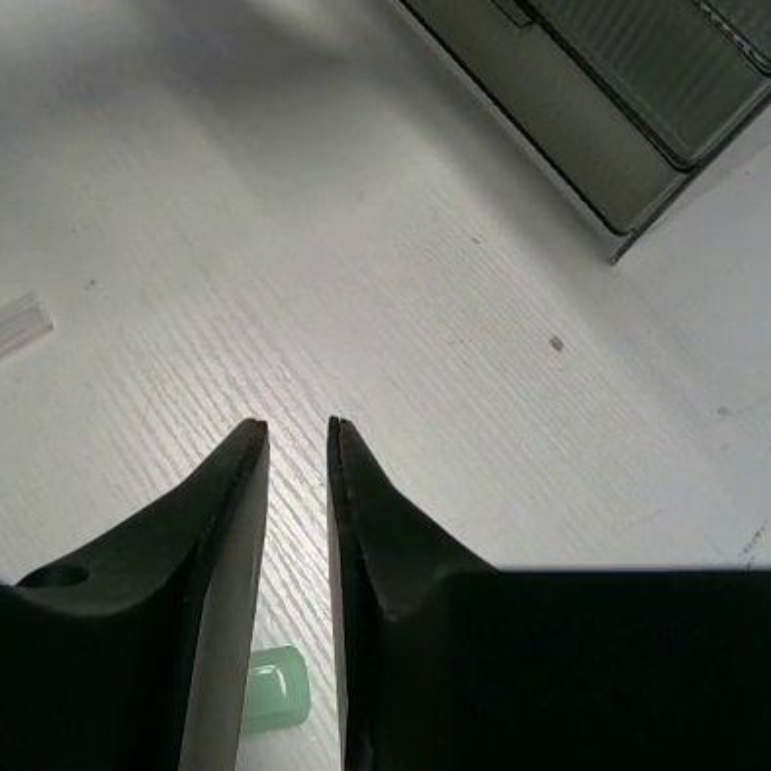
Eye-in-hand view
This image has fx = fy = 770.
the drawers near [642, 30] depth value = 0.260 m
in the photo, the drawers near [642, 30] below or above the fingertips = above
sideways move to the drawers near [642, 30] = right by 0.112 m
